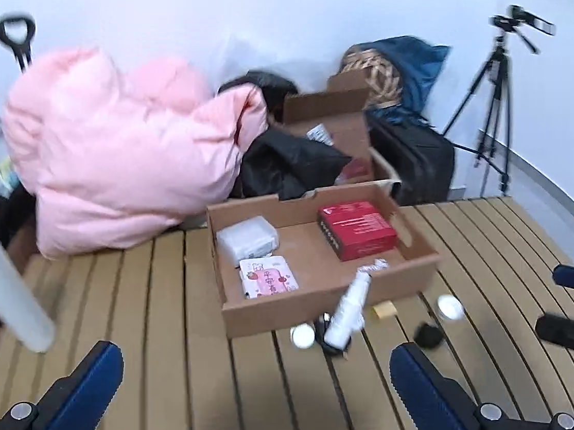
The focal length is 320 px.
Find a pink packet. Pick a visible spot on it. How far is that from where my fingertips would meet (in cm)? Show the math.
Where the fingertips would meet: at (253, 335), depth ≈ 13.1 cm
Pink packet: at (267, 277), depth ≈ 44.6 cm
Forward = object depth - fingertip depth = 44.6 - 13.1 = 31.5 cm
Right of the fingertips ≈ 2.0 cm
Down from the fingertips ≈ 0.0 cm
Distance = √(forward² + right² + down²) = √(31.5² + 2.0² + 0.0²) = 31.6 cm
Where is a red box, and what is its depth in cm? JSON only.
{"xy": [355, 229], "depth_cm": 48.3}
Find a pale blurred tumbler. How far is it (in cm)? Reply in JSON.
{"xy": [4, 285], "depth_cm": 30.5}
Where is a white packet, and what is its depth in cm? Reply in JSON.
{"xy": [246, 238], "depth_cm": 48.1}
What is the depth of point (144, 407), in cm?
33.1
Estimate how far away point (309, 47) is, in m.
0.817
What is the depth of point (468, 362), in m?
0.335
